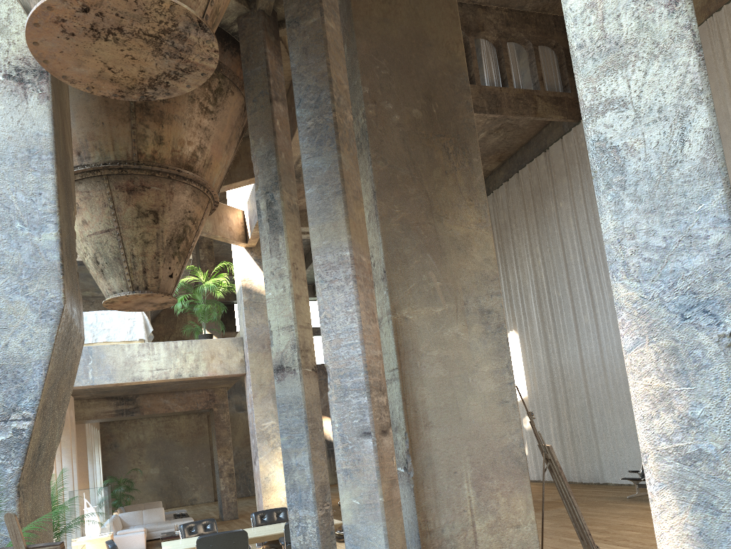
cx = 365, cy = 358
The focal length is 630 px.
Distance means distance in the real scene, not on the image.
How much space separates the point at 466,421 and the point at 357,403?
1.39 meters

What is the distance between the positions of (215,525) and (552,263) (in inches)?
437

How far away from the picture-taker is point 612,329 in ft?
47.6

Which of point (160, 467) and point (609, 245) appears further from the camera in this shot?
point (160, 467)

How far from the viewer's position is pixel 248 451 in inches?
1099

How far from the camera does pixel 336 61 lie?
4.67 meters

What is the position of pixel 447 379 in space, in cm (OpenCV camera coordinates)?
(70, 17, 530)

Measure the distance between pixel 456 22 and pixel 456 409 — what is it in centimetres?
366

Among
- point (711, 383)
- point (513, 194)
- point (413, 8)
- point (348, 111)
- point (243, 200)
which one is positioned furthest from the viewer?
point (513, 194)

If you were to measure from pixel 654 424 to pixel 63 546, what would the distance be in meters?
2.06

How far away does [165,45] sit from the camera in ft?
9.42

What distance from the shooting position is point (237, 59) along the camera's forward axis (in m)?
7.10

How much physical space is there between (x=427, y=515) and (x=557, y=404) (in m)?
12.5

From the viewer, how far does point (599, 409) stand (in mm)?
15097

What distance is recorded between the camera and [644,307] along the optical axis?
5.56 ft

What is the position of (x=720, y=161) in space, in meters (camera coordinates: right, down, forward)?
(0.93, -0.52, 1.64)

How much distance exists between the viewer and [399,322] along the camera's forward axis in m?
5.24

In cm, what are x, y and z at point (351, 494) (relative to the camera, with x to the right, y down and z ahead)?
(-9, 91, 424)

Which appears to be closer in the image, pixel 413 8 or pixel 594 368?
pixel 413 8

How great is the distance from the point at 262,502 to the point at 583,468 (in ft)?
28.3

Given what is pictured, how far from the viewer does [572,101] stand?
1523cm

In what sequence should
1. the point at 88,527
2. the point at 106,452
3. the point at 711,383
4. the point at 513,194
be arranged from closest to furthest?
the point at 711,383 → the point at 513,194 → the point at 106,452 → the point at 88,527
